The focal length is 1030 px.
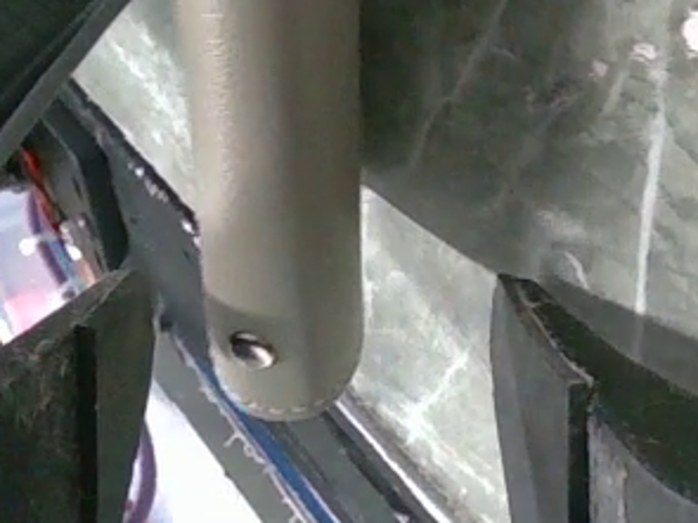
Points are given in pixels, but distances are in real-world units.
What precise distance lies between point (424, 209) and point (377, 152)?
1.4 cm

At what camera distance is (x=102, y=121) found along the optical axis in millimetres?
334

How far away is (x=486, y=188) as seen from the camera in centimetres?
15.3

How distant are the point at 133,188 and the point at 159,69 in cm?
7.6

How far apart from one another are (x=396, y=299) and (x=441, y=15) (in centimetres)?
7.0

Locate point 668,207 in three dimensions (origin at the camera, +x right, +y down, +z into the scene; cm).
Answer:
(3.8, -0.6, 12.0)

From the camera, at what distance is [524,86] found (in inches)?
5.25

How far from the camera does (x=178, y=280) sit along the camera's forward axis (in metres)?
0.328

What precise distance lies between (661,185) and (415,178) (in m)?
0.057

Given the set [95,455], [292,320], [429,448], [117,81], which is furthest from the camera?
[117,81]

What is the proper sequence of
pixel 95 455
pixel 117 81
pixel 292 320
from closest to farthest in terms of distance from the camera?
pixel 95 455
pixel 292 320
pixel 117 81

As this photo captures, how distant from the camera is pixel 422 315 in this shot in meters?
0.192

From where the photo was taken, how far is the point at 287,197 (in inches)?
5.18

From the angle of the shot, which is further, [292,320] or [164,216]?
[164,216]

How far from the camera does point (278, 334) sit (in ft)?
0.483

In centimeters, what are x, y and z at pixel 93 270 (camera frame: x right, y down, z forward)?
(-9.7, 0.3, 39.5)

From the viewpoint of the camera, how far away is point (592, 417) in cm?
9.2

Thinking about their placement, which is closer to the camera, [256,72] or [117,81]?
[256,72]

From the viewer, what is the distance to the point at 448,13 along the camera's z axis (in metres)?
0.141

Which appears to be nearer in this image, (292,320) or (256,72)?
(256,72)

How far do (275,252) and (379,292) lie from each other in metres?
0.070

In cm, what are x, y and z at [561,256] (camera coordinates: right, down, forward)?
(3.0, -0.1, 14.4)
